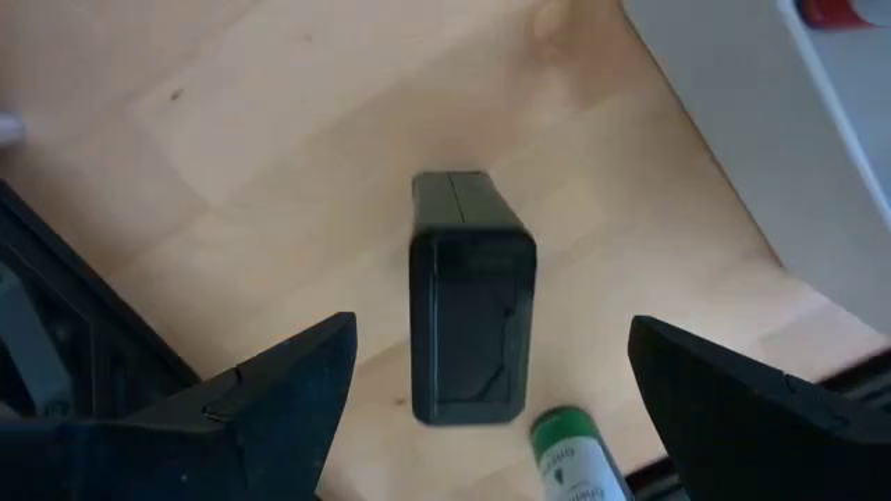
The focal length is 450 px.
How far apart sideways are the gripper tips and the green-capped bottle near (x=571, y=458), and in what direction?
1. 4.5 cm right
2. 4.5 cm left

1.

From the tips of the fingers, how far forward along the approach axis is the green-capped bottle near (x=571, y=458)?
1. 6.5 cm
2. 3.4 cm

1.

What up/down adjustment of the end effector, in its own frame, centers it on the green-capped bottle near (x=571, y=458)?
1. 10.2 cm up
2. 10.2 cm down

2.

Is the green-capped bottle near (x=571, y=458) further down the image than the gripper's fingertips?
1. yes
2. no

1.

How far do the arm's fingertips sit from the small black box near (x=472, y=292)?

1.1 cm.

